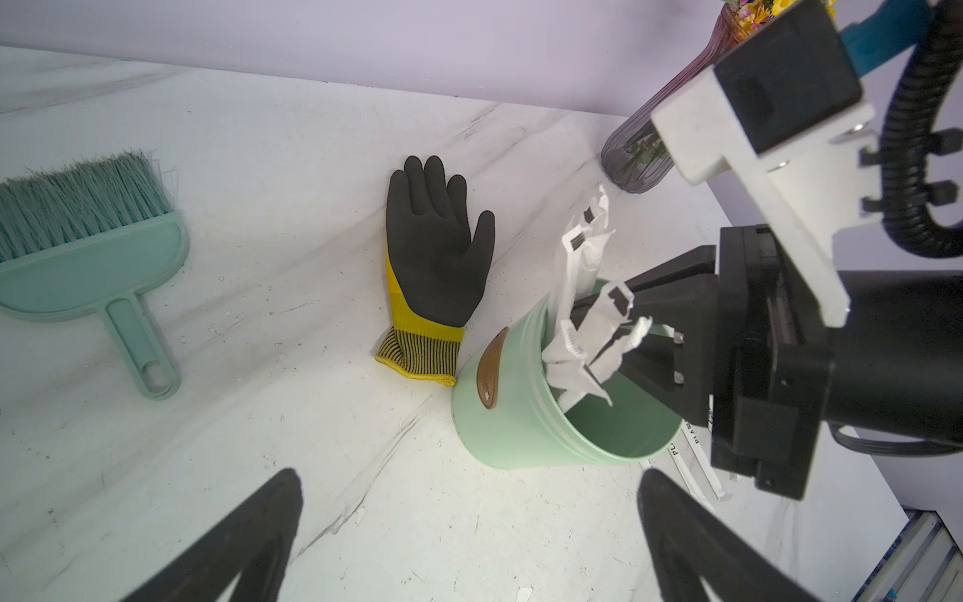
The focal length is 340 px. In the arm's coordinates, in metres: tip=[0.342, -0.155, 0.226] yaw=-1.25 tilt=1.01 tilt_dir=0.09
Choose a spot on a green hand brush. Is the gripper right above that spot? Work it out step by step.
Green hand brush: at (89, 249)
Going straight down, the gripper lands at: (382, 492)
Gap right in the picture ≈ -0.236 m
Gap up in the picture ≈ 0.149 m
Picture right, in the arm's axes = (cos(yaw), sin(yaw)) = (cos(-1.25), sin(-1.25)) = (0.315, -0.949)
Picture up, in the arm's axes = (-sin(yaw), cos(yaw)) = (0.949, 0.315)
Move = gap right · picture right + gap up · picture up = -0.236 · (0.315, -0.949) + 0.149 · (0.949, 0.315) = (0.067, 0.271) m
New position = tip + move = (0.342, -0.155) + (0.067, 0.271) = (0.409, 0.116) m
Distance to move = √(0.067² + 0.271²) = 0.279 m
Lined up (within 0.02 m)? 0.279 ≥ 0.02, so no
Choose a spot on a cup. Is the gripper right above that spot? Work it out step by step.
Cup: at (515, 417)
Going straight down, the gripper lands at: (382, 492)
Gap right in the picture ≈ 0.062 m
Gap up in the picture ≈ 0.038 m
Picture right, in the arm's axes = (cos(yaw), sin(yaw)) = (cos(-1.25), sin(-1.25)) = (0.315, -0.949)
Picture up, in the arm's axes = (-sin(yaw), cos(yaw)) = (0.949, 0.315)
Move = gap right · picture right + gap up · picture up = 0.062 · (0.315, -0.949) + 0.038 · (0.949, 0.315) = (0.056, -0.047) m
New position = tip + move = (0.342, -0.155) + (0.056, -0.047) = (0.398, -0.202) m
Distance to move = √(0.056² + (-0.047)²) = 0.073 m
Lined up (within 0.02 m)? 0.073 ≥ 0.02, so no
